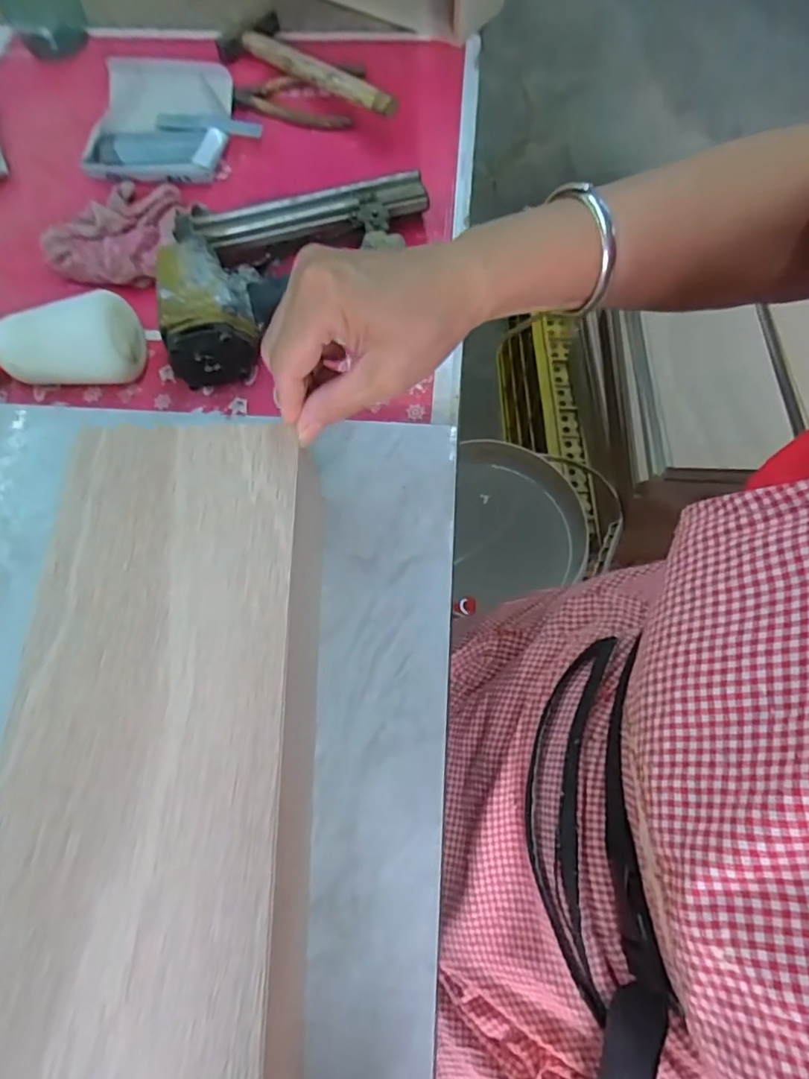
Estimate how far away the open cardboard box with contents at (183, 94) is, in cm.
55.5
